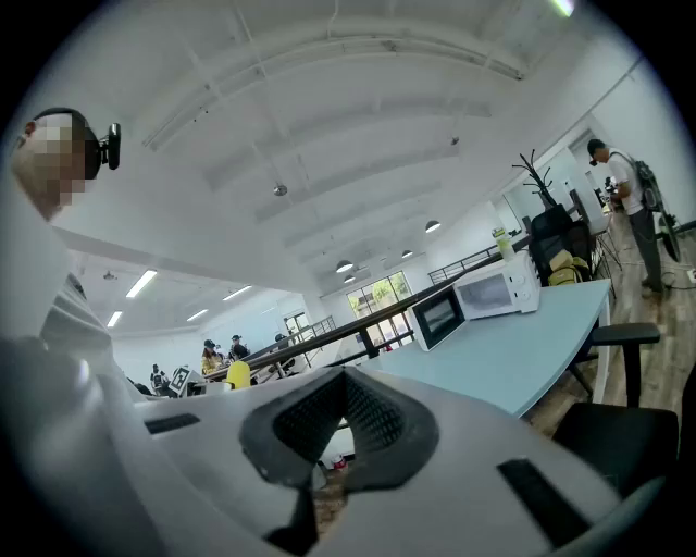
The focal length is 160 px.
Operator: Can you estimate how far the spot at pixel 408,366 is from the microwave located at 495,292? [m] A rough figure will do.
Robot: 0.6
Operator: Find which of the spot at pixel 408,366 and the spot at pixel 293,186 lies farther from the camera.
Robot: spot at pixel 293,186
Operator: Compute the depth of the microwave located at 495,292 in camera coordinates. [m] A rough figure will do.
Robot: 0.7
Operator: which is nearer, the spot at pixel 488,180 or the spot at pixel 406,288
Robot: spot at pixel 488,180
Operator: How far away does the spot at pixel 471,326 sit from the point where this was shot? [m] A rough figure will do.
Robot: 0.8
